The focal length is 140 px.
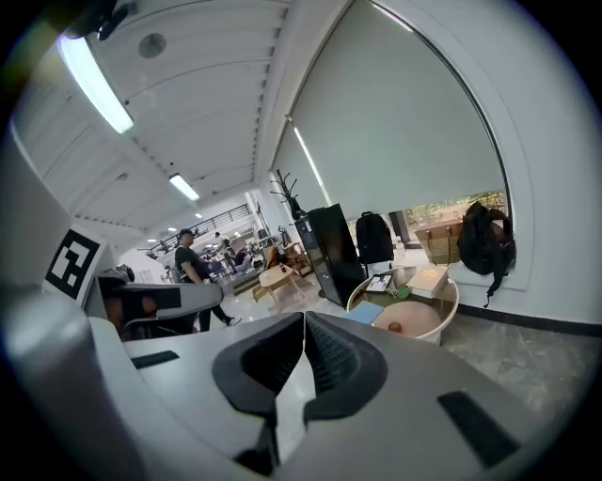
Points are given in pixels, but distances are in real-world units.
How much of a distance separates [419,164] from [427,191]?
210 millimetres

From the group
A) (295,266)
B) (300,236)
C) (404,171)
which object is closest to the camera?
(404,171)

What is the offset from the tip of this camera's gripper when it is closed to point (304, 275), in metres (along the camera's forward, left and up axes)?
(2.876, 0.003, -0.657)

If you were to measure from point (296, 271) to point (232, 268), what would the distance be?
2.371m

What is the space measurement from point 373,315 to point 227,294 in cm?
427.5

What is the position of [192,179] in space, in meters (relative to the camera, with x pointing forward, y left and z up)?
(2.563, 2.552, 1.431)

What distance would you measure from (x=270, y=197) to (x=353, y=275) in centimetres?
331.8

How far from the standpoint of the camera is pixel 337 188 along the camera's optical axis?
1726mm

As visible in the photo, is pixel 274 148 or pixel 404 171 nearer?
pixel 404 171

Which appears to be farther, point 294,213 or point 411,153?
point 294,213

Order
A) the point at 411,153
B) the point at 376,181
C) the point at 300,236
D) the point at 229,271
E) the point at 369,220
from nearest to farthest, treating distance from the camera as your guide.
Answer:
1. the point at 411,153
2. the point at 376,181
3. the point at 369,220
4. the point at 300,236
5. the point at 229,271

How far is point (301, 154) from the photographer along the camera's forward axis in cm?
204.2

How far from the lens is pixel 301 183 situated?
2.419 metres

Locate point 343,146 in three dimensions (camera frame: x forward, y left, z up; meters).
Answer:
(1.330, -0.422, 1.049)

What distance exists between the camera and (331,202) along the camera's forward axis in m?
1.947

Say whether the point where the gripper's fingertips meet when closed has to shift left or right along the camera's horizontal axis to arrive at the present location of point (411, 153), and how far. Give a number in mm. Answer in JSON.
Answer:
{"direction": "right", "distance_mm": 819}

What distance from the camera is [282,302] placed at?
2231 mm

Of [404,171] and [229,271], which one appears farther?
[229,271]

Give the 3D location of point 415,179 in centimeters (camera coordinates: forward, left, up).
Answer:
(89.1, -86.7, 49.4)

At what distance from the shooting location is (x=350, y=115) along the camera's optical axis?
1.066 m

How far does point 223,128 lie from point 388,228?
112.77 inches

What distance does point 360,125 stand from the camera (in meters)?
1.044

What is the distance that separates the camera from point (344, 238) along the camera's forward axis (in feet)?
4.916

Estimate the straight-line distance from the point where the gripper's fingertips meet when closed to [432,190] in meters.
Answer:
1.266

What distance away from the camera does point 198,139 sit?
171.6cm

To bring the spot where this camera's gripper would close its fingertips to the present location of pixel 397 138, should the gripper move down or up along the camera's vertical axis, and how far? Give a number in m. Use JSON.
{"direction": "up", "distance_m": 0.878}

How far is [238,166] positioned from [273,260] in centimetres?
250.2
